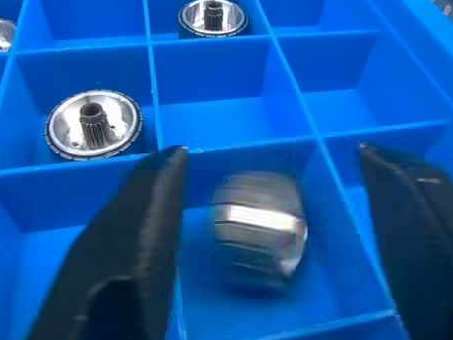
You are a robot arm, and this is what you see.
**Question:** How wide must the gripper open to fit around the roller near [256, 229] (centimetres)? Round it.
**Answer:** 3 cm

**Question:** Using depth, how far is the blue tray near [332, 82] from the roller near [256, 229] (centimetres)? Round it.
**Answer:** 10 cm

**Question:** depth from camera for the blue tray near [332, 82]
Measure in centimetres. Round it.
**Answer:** 19 cm

